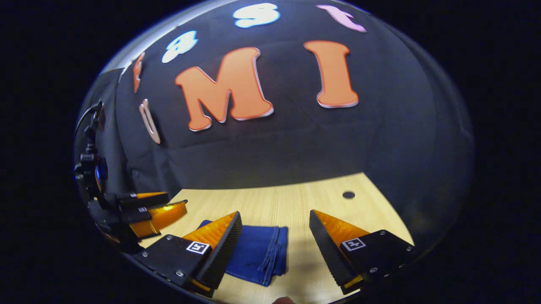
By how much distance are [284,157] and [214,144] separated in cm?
31.2

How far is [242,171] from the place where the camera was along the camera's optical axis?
0.628 m

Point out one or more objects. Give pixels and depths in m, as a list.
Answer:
- light wooden table (304, 198): 0.544 m
- folded jeans (258, 253): 0.292 m

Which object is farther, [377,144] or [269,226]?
[377,144]

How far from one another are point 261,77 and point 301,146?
34.1 cm

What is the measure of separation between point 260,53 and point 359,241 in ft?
1.865

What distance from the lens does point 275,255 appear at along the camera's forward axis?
28.0 cm

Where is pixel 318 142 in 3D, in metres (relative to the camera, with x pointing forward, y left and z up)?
(0.521, -0.188, 0.061)

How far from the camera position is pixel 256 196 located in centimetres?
61.9

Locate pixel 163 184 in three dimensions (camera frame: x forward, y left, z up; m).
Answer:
(0.732, 0.790, -0.241)

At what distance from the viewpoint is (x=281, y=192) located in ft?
2.036

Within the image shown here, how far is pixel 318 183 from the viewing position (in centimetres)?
62.4

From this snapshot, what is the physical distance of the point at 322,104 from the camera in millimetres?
438

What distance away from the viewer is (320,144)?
1.722ft

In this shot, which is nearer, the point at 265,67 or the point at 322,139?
the point at 265,67

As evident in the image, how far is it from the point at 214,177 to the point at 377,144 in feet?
2.793

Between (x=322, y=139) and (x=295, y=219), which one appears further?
(x=322, y=139)

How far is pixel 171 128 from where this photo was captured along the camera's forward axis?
52.0 centimetres
